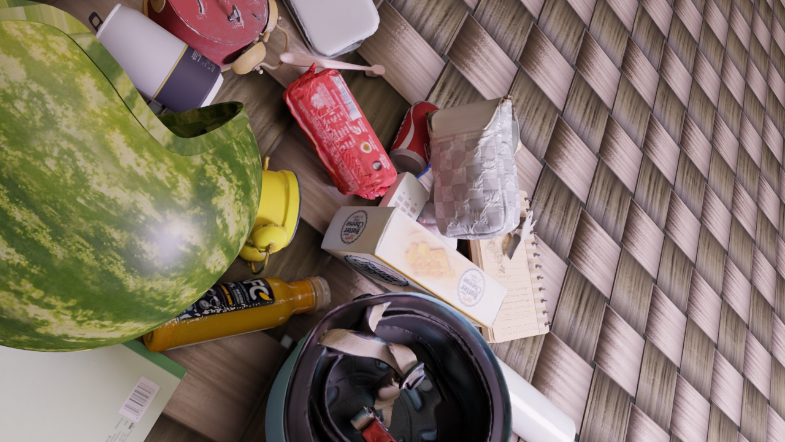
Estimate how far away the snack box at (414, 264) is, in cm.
65.7
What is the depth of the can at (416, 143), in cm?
75.8
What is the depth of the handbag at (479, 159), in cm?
71.8
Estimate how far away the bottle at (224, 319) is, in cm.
56.5
